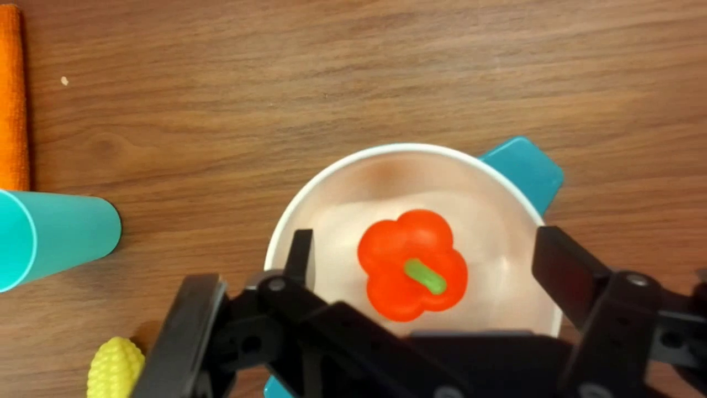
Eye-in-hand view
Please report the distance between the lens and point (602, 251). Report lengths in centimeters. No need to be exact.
22

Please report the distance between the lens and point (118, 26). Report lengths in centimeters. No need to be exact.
25

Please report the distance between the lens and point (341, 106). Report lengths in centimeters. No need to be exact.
23

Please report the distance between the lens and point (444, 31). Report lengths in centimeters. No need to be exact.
23

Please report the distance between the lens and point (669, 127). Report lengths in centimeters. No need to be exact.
21

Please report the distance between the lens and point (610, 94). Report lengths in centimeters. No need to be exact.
22

